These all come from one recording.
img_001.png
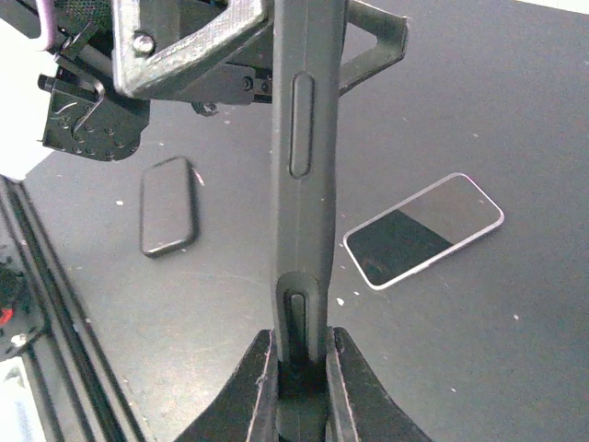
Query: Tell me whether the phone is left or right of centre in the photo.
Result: right
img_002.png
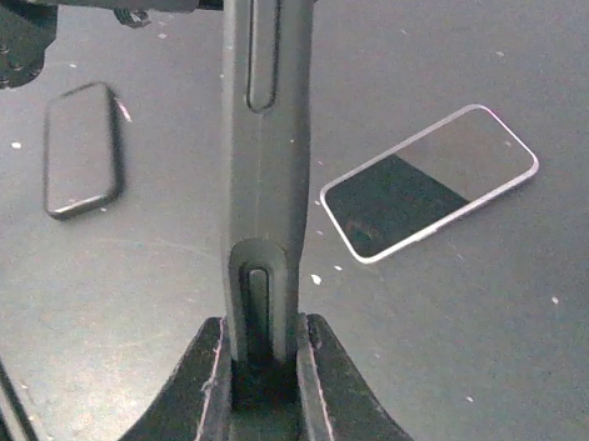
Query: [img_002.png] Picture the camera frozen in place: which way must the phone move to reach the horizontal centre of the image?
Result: left
